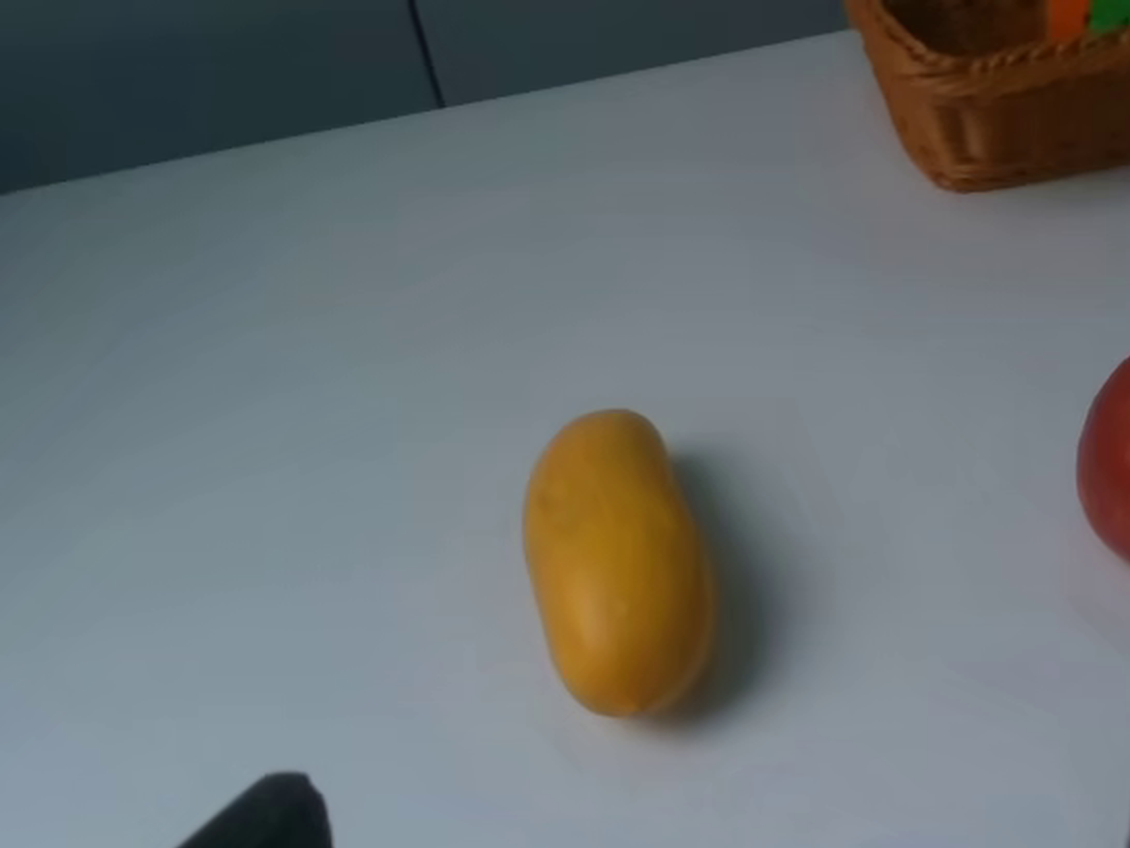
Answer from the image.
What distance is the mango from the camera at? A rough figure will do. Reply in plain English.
In camera coordinates, the mango has a depth of 402 millimetres.

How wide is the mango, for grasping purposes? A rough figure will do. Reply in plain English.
Edge to edge, the mango spans 58 millimetres.

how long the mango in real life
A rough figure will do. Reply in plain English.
Physically, the mango is about 111 millimetres in length.

